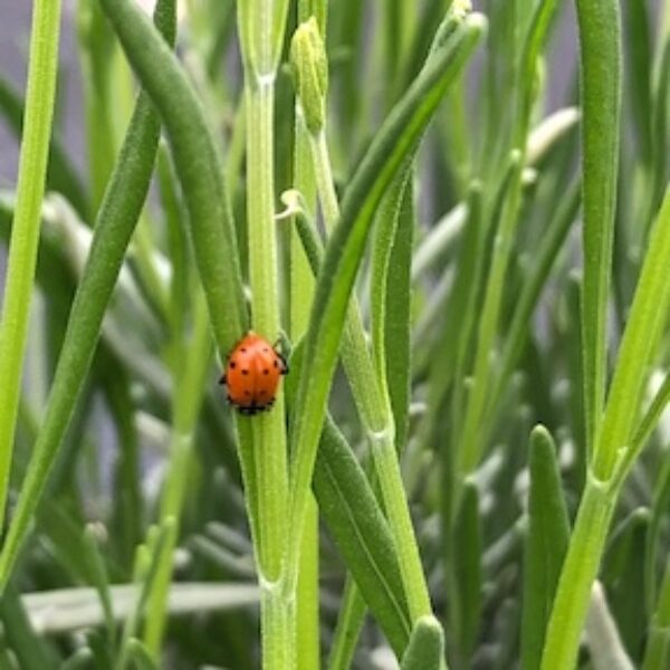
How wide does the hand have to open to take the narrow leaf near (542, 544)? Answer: about 0.4 cm
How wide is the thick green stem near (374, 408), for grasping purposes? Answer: about 0.2 cm
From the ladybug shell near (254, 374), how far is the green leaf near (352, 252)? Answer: about 1.1 cm
